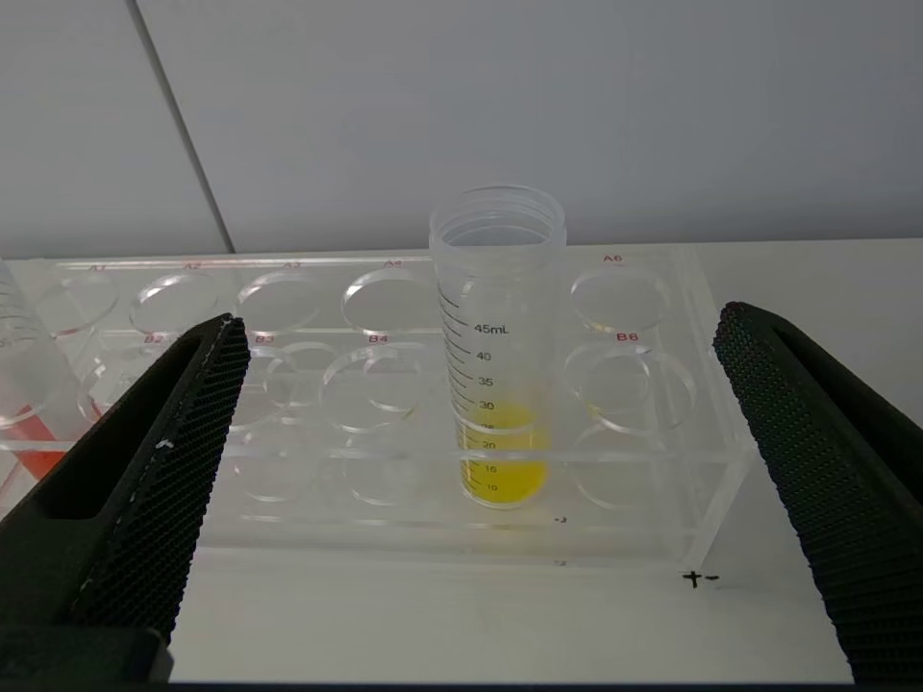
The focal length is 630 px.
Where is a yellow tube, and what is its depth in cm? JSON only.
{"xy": [499, 347], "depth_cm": 14.4}
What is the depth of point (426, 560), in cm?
21.3
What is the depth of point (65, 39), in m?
0.28
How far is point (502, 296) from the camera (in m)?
0.14
